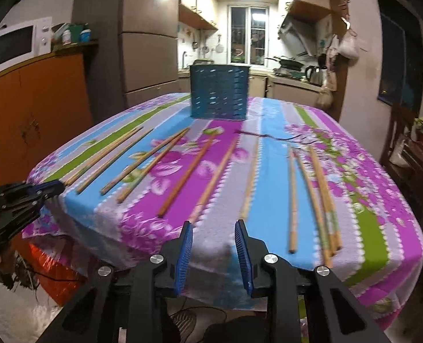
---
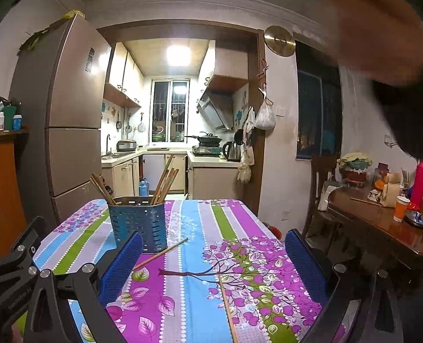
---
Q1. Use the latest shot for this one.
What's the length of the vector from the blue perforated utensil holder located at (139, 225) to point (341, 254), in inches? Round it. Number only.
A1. 73

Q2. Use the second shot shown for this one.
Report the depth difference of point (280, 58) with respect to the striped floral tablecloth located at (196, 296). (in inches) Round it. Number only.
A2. 42

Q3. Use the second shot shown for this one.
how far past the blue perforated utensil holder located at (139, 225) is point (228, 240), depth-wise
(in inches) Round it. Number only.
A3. 4

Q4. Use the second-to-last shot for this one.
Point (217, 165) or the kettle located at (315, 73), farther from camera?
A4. kettle located at (315, 73)

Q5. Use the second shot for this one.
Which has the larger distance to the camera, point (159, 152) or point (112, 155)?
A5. point (159, 152)

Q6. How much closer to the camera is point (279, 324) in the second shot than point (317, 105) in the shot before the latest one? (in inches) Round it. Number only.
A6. 46

